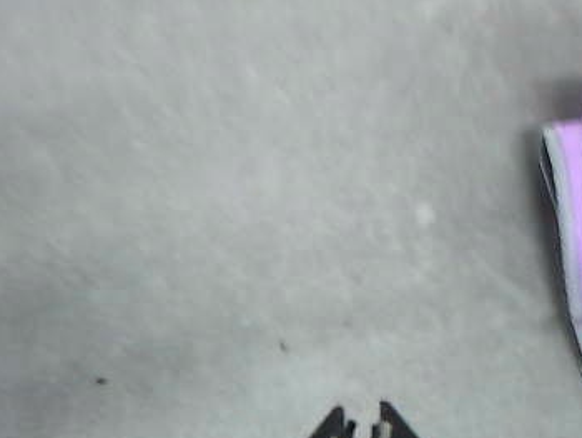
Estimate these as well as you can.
Looking at this photo, what's the depth of the spot at (83, 195)?
1. 2250 millimeters
2. 337 millimeters
3. 634 millimeters
4. 1195 millimeters
=> 2
Report the depth value at the spot at (153, 205).
1. 741 millimeters
2. 336 millimeters
3. 499 millimeters
=> 2
What distance separates the spot at (345, 197) from the camera?
1. 643 millimeters
2. 338 millimeters
=> 2
the depth at the spot at (197, 10)?
1. 1605 millimeters
2. 601 millimeters
3. 982 millimeters
4. 368 millimeters
=> 4
distance from camera to the spot at (221, 104)?
1. 352 millimeters
2. 195 millimeters
=> 1
How far from the camera would you say the spot at (363, 102) is?
1. 625 millimeters
2. 1103 millimeters
3. 200 millimeters
4. 354 millimeters
=> 4
Tell me how far it is between the spot at (351, 9) and the spot at (363, 102).
1. 150 millimeters
2. 86 millimeters
3. 29 millimeters
4. 50 millimeters
=> 4
